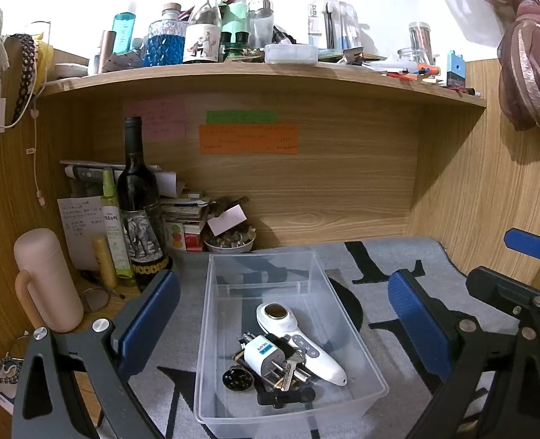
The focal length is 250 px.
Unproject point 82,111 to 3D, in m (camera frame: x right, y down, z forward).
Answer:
(-0.398, -0.214, 0.388)

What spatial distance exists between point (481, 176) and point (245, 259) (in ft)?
1.499

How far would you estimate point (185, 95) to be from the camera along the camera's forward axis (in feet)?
1.490

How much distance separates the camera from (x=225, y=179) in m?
0.534

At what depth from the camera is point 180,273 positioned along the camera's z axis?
1.428 ft

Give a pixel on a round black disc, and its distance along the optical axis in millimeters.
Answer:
(237, 379), 235 millimeters

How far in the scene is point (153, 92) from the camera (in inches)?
15.55

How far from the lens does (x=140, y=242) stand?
0.353 meters

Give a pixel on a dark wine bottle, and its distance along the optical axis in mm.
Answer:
(136, 201), 337 mm

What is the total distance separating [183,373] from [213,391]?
0.154 feet

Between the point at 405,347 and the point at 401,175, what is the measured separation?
43.5 centimetres

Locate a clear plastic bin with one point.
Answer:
[219,346]

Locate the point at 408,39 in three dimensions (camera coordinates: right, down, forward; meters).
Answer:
(0.346, -0.450, 0.447)

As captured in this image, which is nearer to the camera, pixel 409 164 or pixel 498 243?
pixel 498 243

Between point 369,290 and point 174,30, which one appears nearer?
point 174,30

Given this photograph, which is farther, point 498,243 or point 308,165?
point 308,165

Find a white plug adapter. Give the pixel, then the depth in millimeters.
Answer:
[262,358], 232 millimeters

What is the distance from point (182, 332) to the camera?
31.7 cm

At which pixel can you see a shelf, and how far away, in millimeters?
(264, 73), 271 millimeters

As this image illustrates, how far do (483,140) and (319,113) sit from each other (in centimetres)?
34.9

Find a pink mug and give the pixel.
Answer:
[46,280]

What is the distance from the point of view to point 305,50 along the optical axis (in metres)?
0.242

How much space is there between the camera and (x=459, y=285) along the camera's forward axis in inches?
15.00
